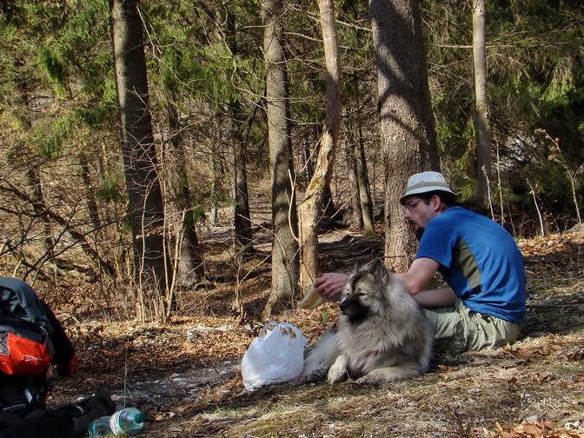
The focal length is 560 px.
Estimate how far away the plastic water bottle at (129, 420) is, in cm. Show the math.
Endpoints: (109, 420), (145, 420)
Real span ≈ 25.6 cm
Span in pixels = 145 - 109 = 36 px
Depth = focal length * real span / span in pixels = 560 * 25.6 / 36 = 398.2 cm
